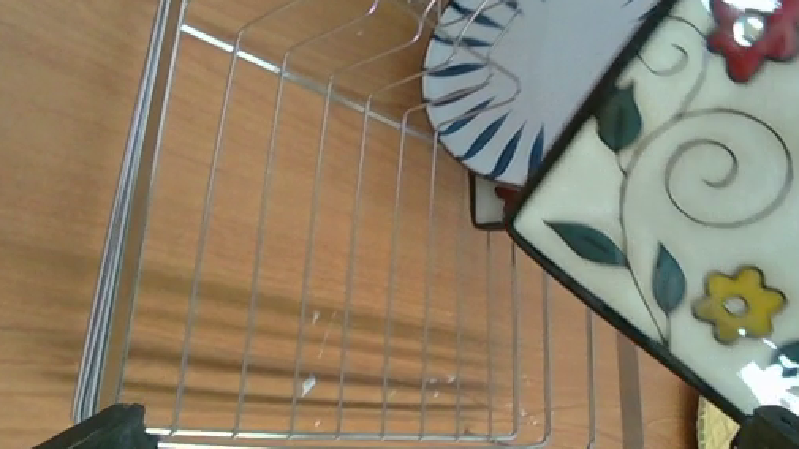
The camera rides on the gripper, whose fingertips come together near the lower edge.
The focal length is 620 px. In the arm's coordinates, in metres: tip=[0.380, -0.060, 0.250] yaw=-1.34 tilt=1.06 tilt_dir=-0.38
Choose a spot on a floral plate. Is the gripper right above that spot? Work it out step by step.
Floral plate: pixel (738, 198)
Going straight down, the gripper lands at: (36, 447)
Error right in the image ≈ 0.176 m
Error up in the image ≈ 0.095 m
Image right, in the arm's axes = (cos(yaw), sin(yaw)) = (cos(-1.34), sin(-1.34)) = (0.229, -0.973)
Image up, in the arm's axes = (-sin(yaw), cos(yaw)) = (0.973, 0.229)
Move = error right · image right + error up · image up = 0.176 · (0.229, -0.973) + 0.095 · (0.973, 0.229) = (0.133, -0.149) m
New position = tip + move = (0.380, -0.060) + (0.133, -0.149) = (0.513, -0.209) m
Distance to move = √(0.133² + (-0.149)²) = 0.200 m
Lined up (within 0.02 m)? 0.200 ≥ 0.02, so no
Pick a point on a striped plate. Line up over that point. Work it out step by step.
Striped plate: pixel (541, 19)
Going straight down, the gripper lands at: (36, 447)
Error right in the image ≈ 0.227 m
Error up in the image ≈ 0.281 m
Image right, in the arm's axes = (cos(yaw), sin(yaw)) = (cos(-1.34), sin(-1.34)) = (0.229, -0.973)
Image up, in the arm's axes = (-sin(yaw), cos(yaw)) = (0.973, 0.229)
Move = error right · image right + error up · image up = 0.227 · (0.229, -0.973) + 0.281 · (0.973, 0.229) = (0.325, -0.157) m
New position = tip + move = (0.380, -0.060) + (0.325, -0.157) = (0.705, -0.217) m
Distance to move = √(0.325² + (-0.157)²) = 0.361 m
Lined up to begin with (within 0.02 m)? 0.361 ≥ 0.02, so no
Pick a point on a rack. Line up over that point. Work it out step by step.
Rack: pixel (309, 316)
Going straight down, the gripper lands at: (36, 447)
Error right in the image ≈ 0.125 m
Error up in the image ≈ 0.072 m
Image right, in the arm's axes = (cos(yaw), sin(yaw)) = (cos(-1.34), sin(-1.34)) = (0.229, -0.973)
Image up, in the arm's axes = (-sin(yaw), cos(yaw)) = (0.973, 0.229)
Move = error right · image right + error up · image up = 0.125 · (0.229, -0.973) + 0.072 · (0.973, 0.229) = (0.099, -0.105) m
New position = tip + move = (0.380, -0.060) + (0.099, -0.105) = (0.479, -0.165) m
Distance to move = √(0.099² + (-0.105)²) = 0.144 m
Lined up to begin with (within 0.02 m)? 0.144 ≥ 0.02, so no
